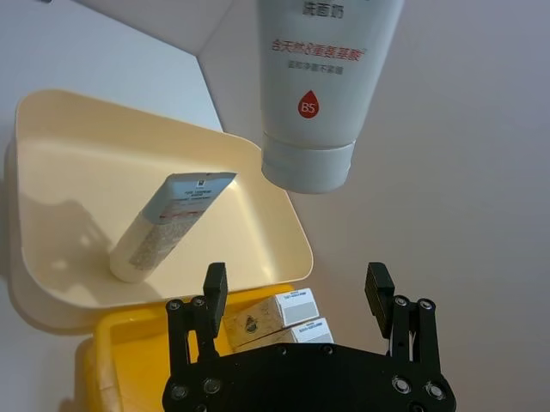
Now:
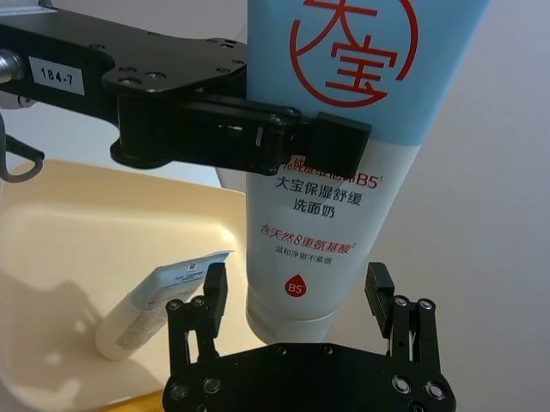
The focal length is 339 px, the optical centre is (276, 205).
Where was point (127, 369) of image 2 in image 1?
[142, 292]
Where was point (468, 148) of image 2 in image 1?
[469, 79]
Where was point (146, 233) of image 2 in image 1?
[153, 174]
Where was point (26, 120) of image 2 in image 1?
[31, 60]
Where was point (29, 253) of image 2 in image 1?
[43, 183]
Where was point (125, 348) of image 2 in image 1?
[138, 268]
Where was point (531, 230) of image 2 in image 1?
[527, 154]
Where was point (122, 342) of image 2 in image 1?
[135, 261]
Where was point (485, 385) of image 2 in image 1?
[476, 302]
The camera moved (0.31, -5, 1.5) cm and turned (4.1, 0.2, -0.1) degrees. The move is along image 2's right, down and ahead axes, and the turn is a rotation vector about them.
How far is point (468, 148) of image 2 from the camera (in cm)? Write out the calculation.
Same point in image 1: (469, 79)
Lens distortion: small
Without the rotation = (469, 79) rotated by (-4.1, -0.2, 0.1) degrees = (463, 106)
Shift in y = 106 - 148 = -42 px
Pixels from centre = 106 - 205 = -99 px
Depth = (focal length × move down - pixels from centre × move ahead) / shift = (339 × (-5) - (-99) × 1.5) / (-42) = (-1695 - (-148.5)) / (-42) = -1546.5 / (-42) = 36.8 cm
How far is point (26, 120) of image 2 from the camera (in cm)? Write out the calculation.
Same point in image 1: (31, 60)
Lens distortion: small
Without the rotation = (31, 60) rotated by (-4.1, -0.2, 0.1) degrees = (36, 87)
Shift in y = 87 - 120 = -33 px
Pixels from centre = 87 - 205 = -118 px
Depth = (focal length × move down - pixels from centre × move ahead) / shift = (339 × (-5) - (-118) × 1.5) / (-33) = (-1695 - (-177)) / (-33) = -1518 / (-33) = 46.0 cm
